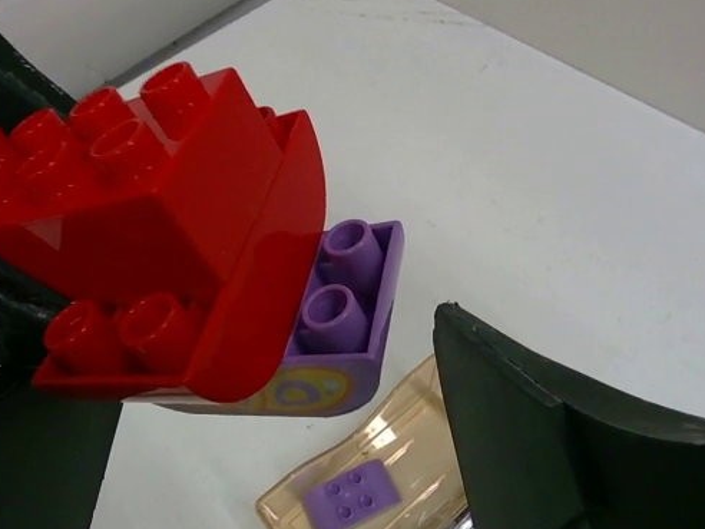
Input: what length is the purple lego @ (358,493)
Measure in cm. Digits only.
Output: 6.1
Input: Which has the larger distance to the camera, the purple lego @ (358,493) or the red lego @ (166,207)?
Output: purple lego
Input: camera to the tan tray distance pls
Measure in cm. Digits only.
Output: 41.7
Input: how far the tan tray @ (406,435) from the red lego @ (166,207)
Measure in cm. Digits only.
Output: 38.3
